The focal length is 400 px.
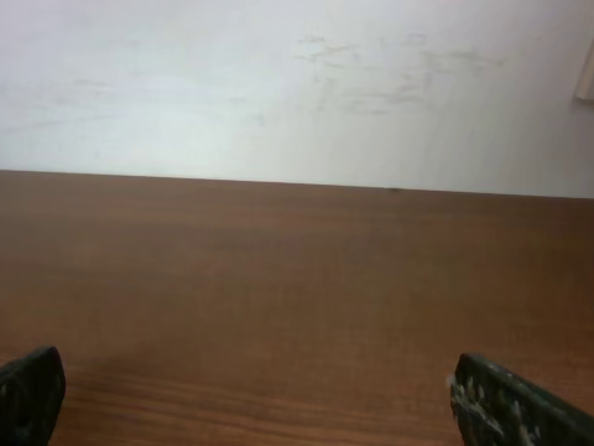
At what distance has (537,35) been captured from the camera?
52.4 cm

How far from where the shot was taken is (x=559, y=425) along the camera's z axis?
0.07 m

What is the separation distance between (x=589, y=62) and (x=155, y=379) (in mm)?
618

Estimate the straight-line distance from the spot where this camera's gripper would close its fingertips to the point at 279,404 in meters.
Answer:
0.21

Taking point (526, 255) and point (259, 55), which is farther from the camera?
point (259, 55)

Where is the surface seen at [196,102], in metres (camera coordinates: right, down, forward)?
(-0.149, -0.178, 0.579)

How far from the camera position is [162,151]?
618 mm

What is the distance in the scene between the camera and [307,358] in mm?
325

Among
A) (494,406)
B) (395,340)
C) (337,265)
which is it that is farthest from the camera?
(337,265)

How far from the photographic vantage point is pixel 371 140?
1.957ft

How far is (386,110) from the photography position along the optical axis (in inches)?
22.65

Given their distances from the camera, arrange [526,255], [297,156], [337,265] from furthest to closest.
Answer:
[297,156] > [526,255] > [337,265]

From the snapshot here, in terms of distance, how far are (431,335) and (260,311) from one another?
0.493ft

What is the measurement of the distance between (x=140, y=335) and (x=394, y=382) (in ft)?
0.69

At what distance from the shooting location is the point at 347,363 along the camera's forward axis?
0.32 metres

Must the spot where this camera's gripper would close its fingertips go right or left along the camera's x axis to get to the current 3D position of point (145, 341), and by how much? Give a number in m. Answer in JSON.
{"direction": "left", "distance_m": 0.120}

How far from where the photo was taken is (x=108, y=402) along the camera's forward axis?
0.908 feet

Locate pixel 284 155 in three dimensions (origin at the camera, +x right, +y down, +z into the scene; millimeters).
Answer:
(-21, -103, 612)

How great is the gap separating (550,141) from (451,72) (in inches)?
6.88

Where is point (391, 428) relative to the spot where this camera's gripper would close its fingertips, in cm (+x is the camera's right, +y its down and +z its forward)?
(7.2, 10.3, 18.1)

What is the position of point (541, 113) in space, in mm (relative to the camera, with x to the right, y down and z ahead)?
(328, -148, 569)

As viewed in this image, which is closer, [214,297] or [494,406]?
[494,406]

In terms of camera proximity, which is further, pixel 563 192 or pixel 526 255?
pixel 563 192

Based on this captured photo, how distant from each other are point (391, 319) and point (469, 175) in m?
0.34

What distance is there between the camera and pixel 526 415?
7.4 cm

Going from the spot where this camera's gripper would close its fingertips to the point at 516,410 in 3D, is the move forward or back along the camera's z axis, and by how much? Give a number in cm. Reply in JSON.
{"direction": "back", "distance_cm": 1.8}

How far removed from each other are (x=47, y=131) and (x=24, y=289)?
1.106 feet
